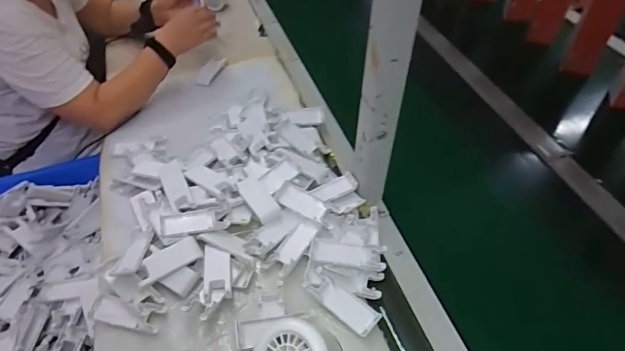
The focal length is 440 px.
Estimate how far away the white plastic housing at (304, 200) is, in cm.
68.8
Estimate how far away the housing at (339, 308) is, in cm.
58.6
